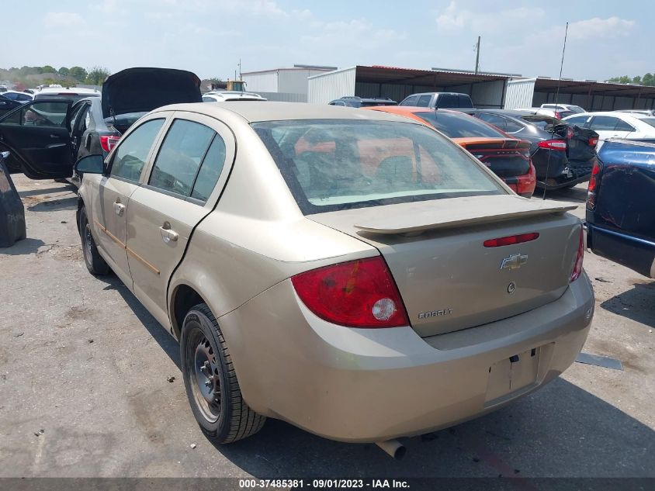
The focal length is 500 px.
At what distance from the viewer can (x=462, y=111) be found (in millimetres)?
10631

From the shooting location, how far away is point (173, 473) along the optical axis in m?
2.43

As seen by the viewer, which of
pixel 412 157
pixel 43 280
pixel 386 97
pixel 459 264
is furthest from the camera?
pixel 386 97

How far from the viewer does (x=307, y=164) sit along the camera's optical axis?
95.9 inches

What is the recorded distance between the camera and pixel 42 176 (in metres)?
8.94

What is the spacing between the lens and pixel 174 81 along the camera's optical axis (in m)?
8.49

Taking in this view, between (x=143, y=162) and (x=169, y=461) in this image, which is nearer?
(x=169, y=461)

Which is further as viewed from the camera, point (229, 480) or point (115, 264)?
point (115, 264)

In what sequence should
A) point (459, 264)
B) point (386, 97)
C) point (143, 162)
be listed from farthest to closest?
1. point (386, 97)
2. point (143, 162)
3. point (459, 264)

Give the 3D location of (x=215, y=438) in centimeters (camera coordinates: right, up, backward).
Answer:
(-57, -98, -254)

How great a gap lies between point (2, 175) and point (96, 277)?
2360mm

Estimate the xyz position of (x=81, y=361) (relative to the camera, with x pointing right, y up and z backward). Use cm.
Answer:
(-169, -79, -346)

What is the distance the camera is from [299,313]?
6.16ft

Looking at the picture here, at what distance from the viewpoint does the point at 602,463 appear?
2.55 meters

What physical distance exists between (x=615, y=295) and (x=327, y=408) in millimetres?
4164

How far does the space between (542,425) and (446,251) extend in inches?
60.0

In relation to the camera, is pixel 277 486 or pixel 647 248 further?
pixel 647 248

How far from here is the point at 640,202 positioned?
3.98m

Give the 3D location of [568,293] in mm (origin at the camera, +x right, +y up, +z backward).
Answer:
(1190, -238, -2485)

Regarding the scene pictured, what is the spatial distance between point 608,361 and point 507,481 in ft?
5.54

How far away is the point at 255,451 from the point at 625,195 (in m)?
3.50

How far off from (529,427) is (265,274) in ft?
6.11

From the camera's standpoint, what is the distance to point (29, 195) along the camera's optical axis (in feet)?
30.9
